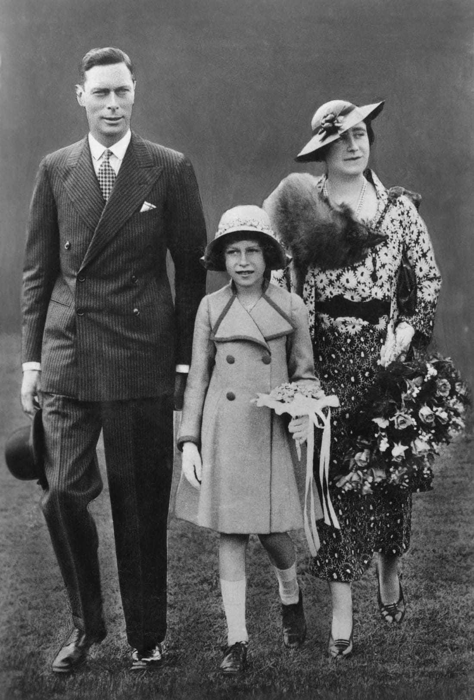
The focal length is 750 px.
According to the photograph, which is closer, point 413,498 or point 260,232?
point 260,232

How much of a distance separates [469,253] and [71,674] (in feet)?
10.2

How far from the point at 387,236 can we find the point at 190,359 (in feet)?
3.91

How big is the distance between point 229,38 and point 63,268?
1.54 metres

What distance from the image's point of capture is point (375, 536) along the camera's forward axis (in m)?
4.00

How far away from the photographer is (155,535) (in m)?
3.84

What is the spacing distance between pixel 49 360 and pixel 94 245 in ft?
2.05

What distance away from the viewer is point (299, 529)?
423 cm

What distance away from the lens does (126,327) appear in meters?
3.69

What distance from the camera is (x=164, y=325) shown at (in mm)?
3781

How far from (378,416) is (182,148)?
176 centimetres

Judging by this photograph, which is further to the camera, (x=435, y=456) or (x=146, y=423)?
(x=435, y=456)

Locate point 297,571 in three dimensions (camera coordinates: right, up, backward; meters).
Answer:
(0.34, -1.26, -4.29)

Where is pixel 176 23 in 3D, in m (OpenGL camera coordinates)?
(-0.33, 1.75, -4.05)

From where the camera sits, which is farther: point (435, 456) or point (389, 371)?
point (435, 456)

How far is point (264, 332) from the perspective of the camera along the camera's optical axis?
12.2 feet

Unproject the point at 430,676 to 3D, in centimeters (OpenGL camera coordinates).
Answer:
(101, -170, -392)

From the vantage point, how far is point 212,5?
13.3ft

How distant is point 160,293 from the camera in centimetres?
378

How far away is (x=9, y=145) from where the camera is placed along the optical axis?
4.06 meters

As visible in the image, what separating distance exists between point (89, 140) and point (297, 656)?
9.30 feet
